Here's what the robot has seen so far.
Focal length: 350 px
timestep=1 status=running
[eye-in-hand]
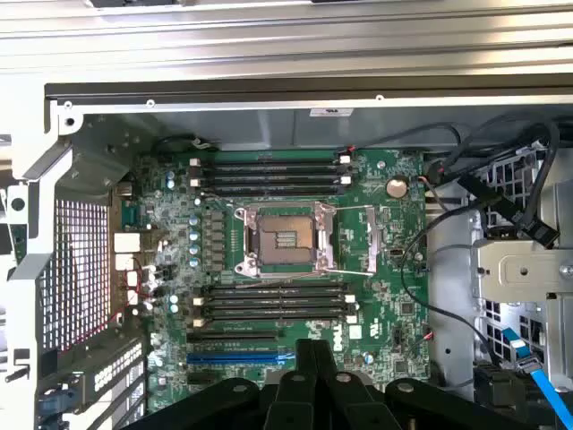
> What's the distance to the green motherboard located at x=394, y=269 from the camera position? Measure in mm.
Around 356 mm.
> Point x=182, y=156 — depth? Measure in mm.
Around 362 mm.
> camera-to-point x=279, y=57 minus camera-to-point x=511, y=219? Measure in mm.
Around 79 mm.
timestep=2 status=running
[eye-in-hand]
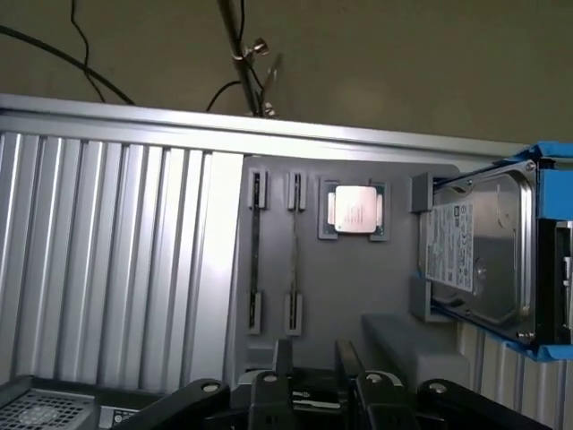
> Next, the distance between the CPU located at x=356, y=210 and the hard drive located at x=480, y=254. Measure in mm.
Around 116 mm.
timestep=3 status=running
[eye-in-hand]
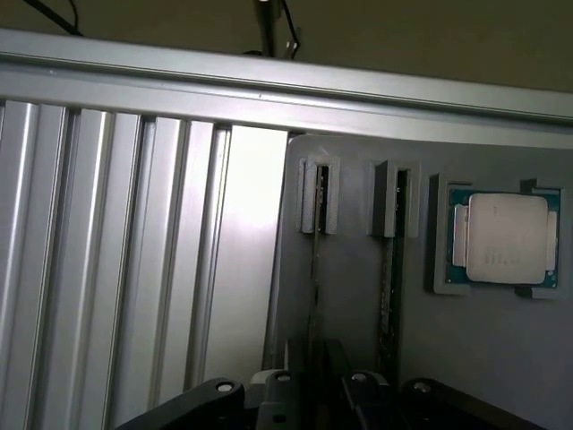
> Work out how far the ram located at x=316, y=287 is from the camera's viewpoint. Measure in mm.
Around 176 mm.
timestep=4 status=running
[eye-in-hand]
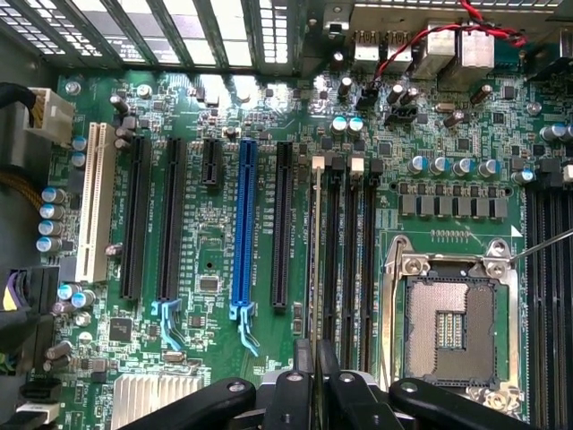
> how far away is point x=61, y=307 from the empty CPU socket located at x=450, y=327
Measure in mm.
Around 212 mm.
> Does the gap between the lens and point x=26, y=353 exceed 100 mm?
Yes.
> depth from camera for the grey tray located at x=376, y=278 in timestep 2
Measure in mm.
Around 330 mm.
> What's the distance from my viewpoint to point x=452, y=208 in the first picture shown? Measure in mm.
Around 372 mm.
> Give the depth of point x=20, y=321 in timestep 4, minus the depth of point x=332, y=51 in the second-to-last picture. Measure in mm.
-897 mm.
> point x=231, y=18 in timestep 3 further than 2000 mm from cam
No.
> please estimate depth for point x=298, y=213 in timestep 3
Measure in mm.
Around 172 mm.
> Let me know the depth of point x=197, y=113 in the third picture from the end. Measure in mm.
Around 342 mm.
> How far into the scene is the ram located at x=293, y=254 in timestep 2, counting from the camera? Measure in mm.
Around 330 mm.
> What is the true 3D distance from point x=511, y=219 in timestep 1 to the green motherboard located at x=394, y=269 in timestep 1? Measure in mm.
Around 113 mm.
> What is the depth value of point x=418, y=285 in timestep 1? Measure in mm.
Around 355 mm.
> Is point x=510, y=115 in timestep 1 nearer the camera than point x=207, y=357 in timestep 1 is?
Yes.
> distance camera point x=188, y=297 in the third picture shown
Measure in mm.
Around 186 mm.
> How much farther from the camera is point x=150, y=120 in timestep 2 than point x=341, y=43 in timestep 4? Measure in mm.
142 mm.
